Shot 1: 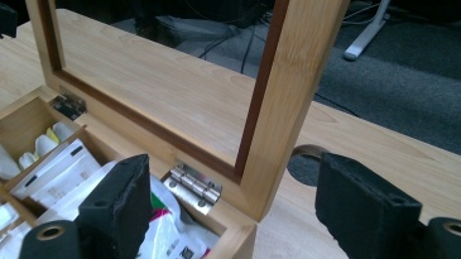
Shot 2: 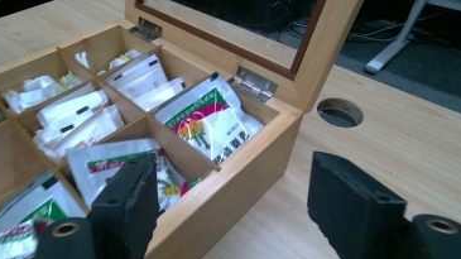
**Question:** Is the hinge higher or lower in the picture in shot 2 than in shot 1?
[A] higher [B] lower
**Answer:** A

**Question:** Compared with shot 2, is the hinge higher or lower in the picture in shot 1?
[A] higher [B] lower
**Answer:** B

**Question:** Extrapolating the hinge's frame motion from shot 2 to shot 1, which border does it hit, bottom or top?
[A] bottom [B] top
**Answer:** A

